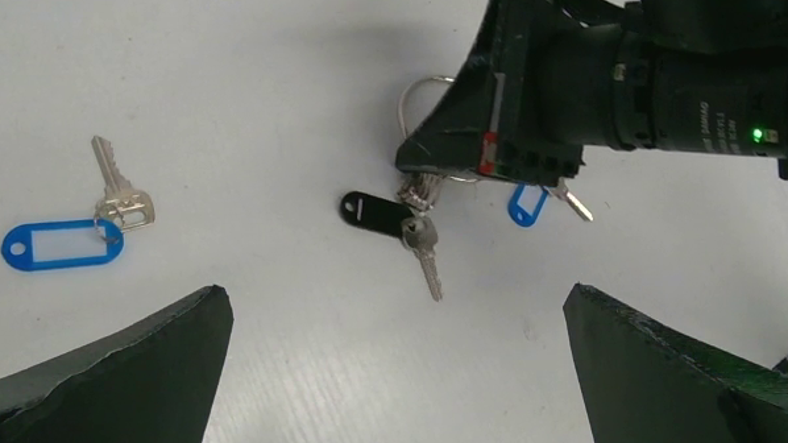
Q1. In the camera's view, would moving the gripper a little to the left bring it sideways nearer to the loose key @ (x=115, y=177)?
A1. yes

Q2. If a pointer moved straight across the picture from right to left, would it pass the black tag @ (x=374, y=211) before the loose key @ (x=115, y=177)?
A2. yes

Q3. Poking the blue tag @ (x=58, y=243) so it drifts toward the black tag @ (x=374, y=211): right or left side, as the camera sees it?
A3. left

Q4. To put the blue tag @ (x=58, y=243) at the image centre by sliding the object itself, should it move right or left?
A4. right

